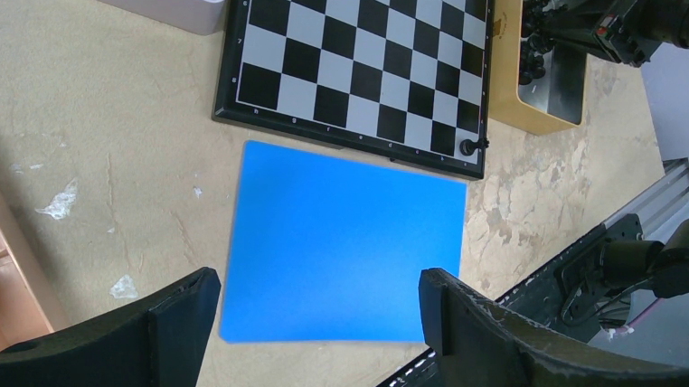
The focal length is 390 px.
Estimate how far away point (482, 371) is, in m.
0.09
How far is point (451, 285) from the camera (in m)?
0.12
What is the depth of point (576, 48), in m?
0.43
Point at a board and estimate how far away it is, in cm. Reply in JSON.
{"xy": [355, 71], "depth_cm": 34.6}
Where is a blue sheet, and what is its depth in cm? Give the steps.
Position in the image: (347, 224)
Endpoints: (333, 339), (357, 162)
Apparent size = √((357 - 333)² + (339 - 162)²) = 179 px
Real size ≈ 15.8 cm
Distance = focal length · real size / apparent size = 390 · 15.8 / 179 = 34.4 cm
